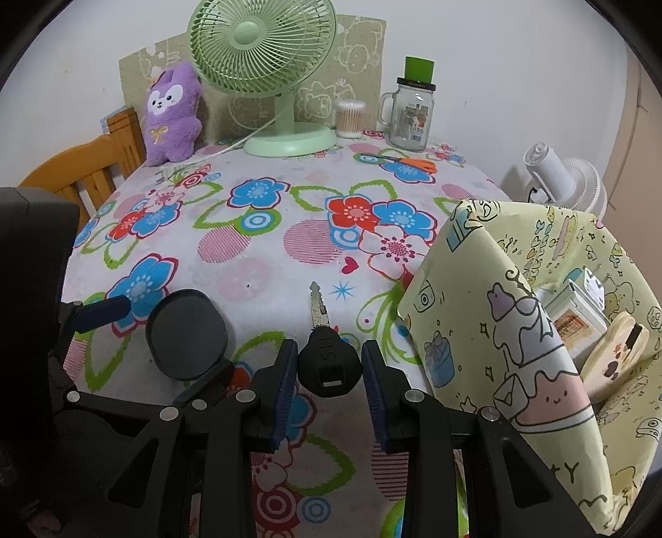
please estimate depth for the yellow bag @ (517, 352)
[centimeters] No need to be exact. approx. 7 centimetres
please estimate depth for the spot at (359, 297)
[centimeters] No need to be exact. approx. 19 centimetres
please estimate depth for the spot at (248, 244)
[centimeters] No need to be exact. approx. 22 centimetres
